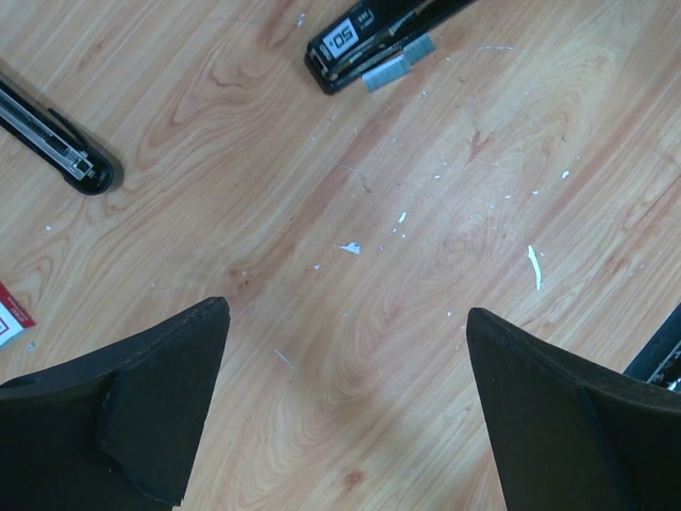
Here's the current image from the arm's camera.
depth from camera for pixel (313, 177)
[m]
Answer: 0.291 metres
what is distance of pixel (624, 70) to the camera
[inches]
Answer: 11.9 inches
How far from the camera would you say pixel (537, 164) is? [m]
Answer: 0.303 metres
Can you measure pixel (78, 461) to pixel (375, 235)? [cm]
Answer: 24.3 centimetres
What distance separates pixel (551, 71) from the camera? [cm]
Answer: 29.8 centimetres
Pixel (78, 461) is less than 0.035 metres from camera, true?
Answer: Nope
